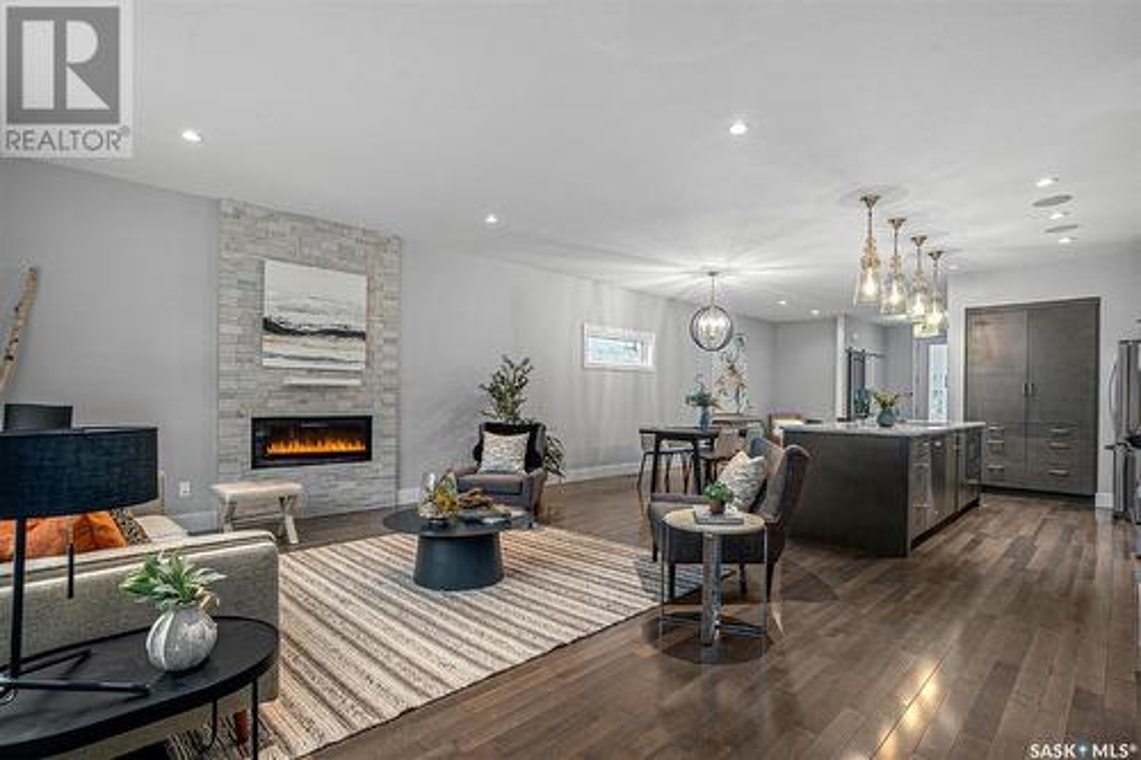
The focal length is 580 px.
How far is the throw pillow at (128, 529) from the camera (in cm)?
249.8
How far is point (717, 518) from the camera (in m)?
2.826
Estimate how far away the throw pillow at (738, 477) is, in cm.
341.0
